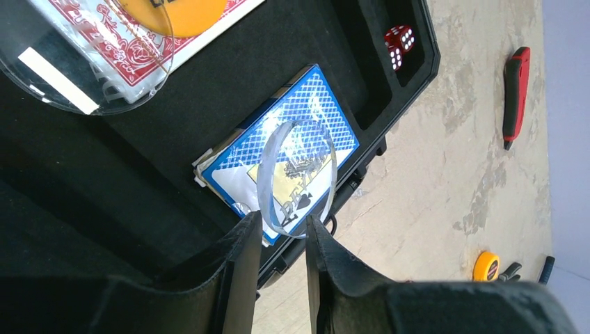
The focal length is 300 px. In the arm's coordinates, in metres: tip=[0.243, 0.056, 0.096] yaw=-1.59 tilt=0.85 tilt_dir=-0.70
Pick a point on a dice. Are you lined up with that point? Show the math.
Dice: at (400, 38)
Where the gripper would land if lowered vertically: (264, 206)
Error right in the image: about 0.131 m
Error up in the image: about 0.105 m
Image right, in the arm's axes = (cos(yaw), sin(yaw)) = (cos(-1.59), sin(-1.59)) = (-0.019, -1.000)
Image up, in the arm's axes = (-sin(yaw), cos(yaw)) = (1.000, -0.019)
Move = error right * image right + error up * image up = 0.131 * (-0.019, -1.000) + 0.105 * (1.000, -0.019) = (0.103, -0.133) m
New position = tip + move = (0.243, 0.056) + (0.103, -0.133) = (0.346, -0.077) m
Distance to move = sqrt(0.103^2 + (-0.133)^2) = 0.168 m
Lined up (within 0.02 m)? 0.168 >= 0.02, so no
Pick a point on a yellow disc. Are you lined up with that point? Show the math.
Yellow disc: at (193, 14)
Where the gripper would land if lowered vertically: (264, 206)
Error right in the image: about -0.031 m
Error up in the image: about 0.093 m
Image right, in the arm's axes = (cos(yaw), sin(yaw)) = (cos(-1.59), sin(-1.59)) = (-0.019, -1.000)
Image up, in the arm's axes = (-sin(yaw), cos(yaw)) = (1.000, -0.019)
Move = error right * image right + error up * image up = -0.031 * (-0.019, -1.000) + 0.093 * (1.000, -0.019) = (0.094, 0.029) m
New position = tip + move = (0.243, 0.056) + (0.094, 0.029) = (0.337, 0.085) m
Distance to move = sqrt(0.094^2 + 0.029^2) = 0.098 m
Lined up (within 0.02 m)? 0.098 >= 0.02, so no
